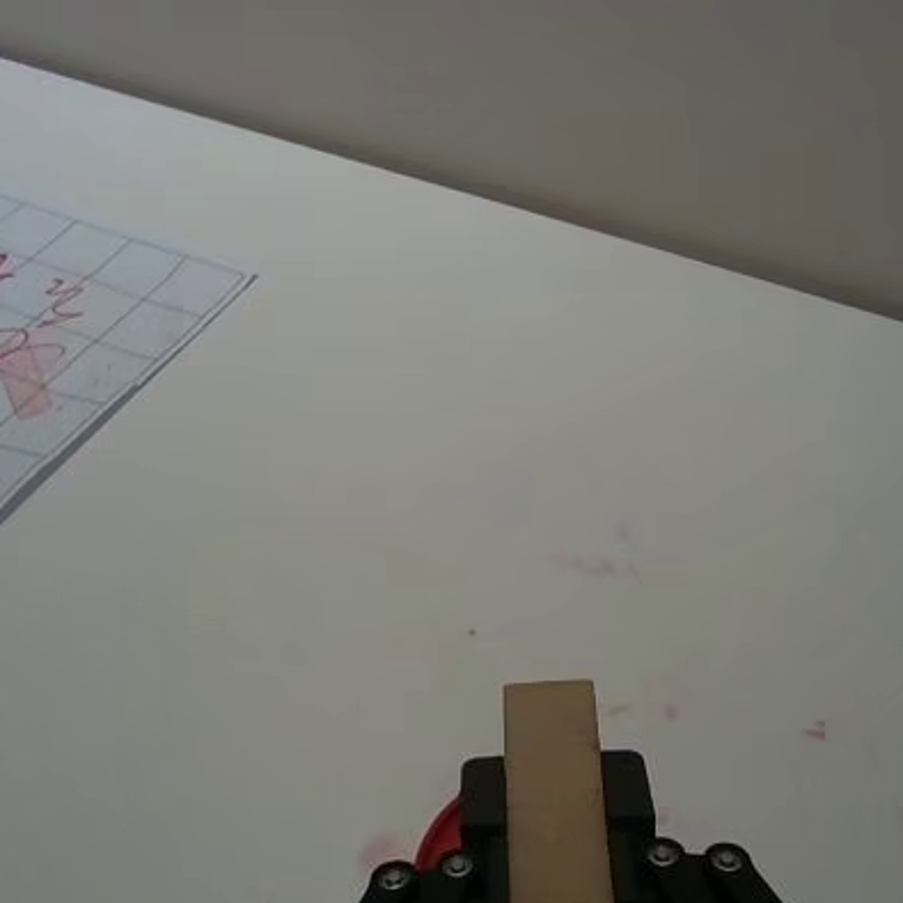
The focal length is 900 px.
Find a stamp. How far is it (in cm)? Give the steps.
Location: (553, 812)
Opposite edges: (508, 822), (604, 818)
Size in pixels = sqrt((604 - 508)^2 + (822 - 818)^2) = 96 px
Physical size ≈ 1.6 cm
Distance from the camera = focal length * physical size / size in pixels = 900 * 1.6 / 96 = 15.0 cm
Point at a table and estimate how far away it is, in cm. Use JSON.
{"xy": [762, 528], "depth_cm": 30.9}
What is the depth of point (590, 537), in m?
0.30
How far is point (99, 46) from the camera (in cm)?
40.9
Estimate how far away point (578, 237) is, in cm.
38.4
